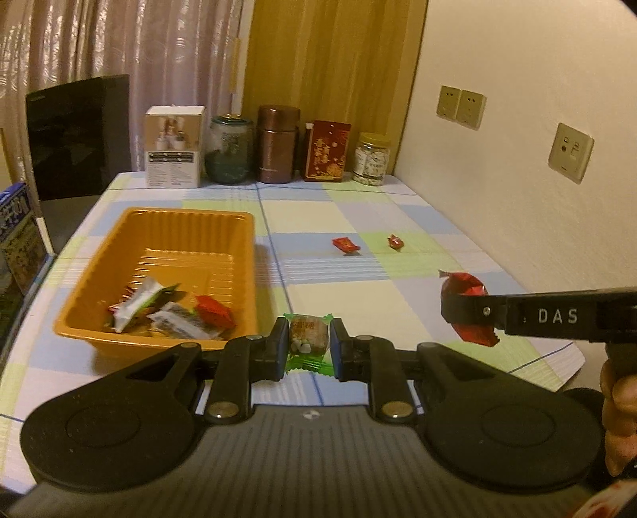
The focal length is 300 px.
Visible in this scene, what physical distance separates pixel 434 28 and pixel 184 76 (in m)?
1.217

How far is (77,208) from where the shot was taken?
759mm

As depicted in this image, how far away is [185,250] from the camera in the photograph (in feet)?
1.493

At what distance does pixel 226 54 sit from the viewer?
1236 mm

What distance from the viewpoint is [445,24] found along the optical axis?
1.947 feet

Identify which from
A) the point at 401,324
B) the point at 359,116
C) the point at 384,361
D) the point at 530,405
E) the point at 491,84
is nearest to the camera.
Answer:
the point at 530,405

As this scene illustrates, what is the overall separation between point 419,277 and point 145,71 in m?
1.598

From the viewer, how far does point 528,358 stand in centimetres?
34.1

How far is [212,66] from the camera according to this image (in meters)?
1.282

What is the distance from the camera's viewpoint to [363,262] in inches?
19.85

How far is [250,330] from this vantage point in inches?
10.49

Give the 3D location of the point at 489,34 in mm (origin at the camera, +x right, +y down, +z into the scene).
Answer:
(427, -520, 470)

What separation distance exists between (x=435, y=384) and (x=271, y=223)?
0.527m

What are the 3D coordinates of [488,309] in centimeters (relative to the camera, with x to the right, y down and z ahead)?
(10.1, 3.2, 14.5)

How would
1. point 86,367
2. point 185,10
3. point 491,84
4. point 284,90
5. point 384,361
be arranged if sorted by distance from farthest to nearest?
point 185,10 → point 284,90 → point 491,84 → point 86,367 → point 384,361

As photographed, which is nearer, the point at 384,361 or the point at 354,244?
the point at 384,361

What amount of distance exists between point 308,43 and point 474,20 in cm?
45.3

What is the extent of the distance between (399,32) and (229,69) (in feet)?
3.101

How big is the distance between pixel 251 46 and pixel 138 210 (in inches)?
20.42

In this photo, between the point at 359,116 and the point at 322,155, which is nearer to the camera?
the point at 322,155

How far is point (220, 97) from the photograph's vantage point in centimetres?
136.2

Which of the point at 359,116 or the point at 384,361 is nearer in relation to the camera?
the point at 384,361

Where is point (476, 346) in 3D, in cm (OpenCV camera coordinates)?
(23.4, 13.4, 35.8)
